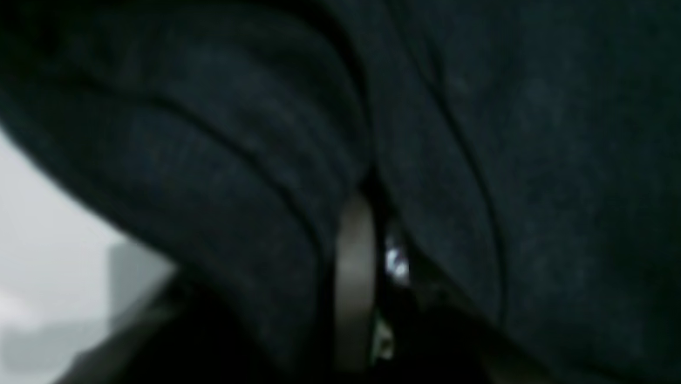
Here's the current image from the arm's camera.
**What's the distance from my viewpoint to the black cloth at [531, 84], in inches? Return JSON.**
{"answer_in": 5.1}

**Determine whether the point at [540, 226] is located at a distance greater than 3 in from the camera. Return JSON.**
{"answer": true}

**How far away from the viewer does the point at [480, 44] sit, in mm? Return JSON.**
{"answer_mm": 124}

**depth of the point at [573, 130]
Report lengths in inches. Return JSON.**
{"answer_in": 5.3}

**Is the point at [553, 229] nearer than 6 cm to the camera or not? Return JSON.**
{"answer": false}

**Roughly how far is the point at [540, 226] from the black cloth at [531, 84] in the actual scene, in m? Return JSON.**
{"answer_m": 0.038}

